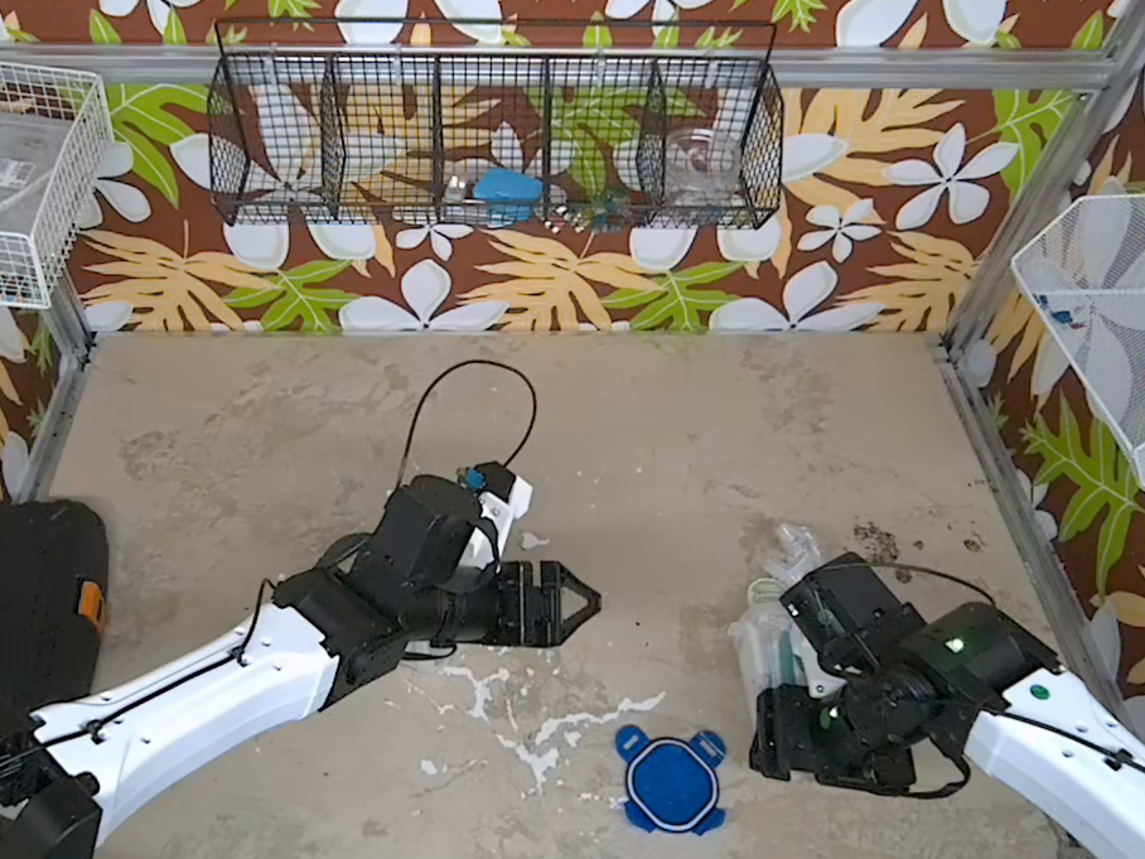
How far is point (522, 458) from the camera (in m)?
0.723
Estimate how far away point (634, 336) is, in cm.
125.6
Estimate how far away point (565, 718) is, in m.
0.906
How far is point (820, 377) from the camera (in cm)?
119.1
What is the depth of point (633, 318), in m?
1.261
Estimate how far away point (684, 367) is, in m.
1.205
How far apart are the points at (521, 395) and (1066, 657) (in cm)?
69.8
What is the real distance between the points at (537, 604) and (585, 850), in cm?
27.1
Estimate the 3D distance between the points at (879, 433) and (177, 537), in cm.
85.4
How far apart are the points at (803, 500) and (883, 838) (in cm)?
37.2
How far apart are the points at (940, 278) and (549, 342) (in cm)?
51.3
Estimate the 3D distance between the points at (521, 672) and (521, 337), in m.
0.487
